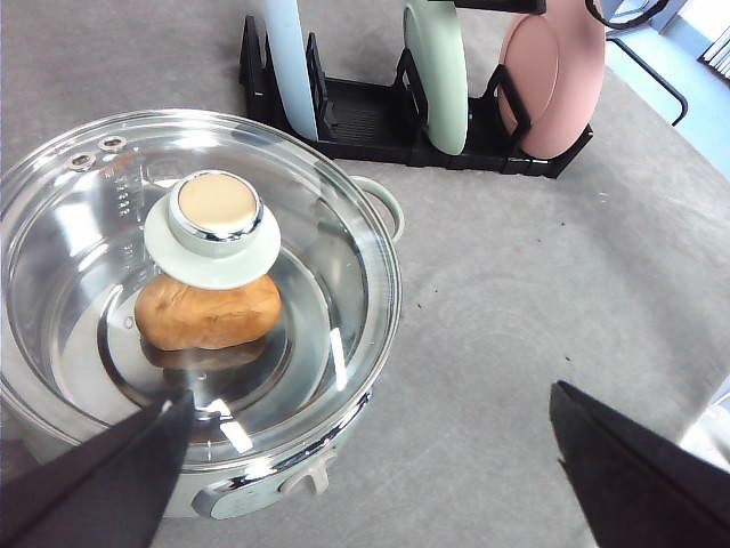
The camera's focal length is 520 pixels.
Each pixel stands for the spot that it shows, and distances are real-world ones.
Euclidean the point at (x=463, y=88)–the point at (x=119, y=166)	33.6 cm
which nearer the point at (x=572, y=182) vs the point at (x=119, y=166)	The point at (x=119, y=166)
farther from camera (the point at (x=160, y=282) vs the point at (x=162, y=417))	The point at (x=160, y=282)
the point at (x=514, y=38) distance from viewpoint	63.9 cm
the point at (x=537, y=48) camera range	58.8 cm
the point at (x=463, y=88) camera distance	52.5 cm
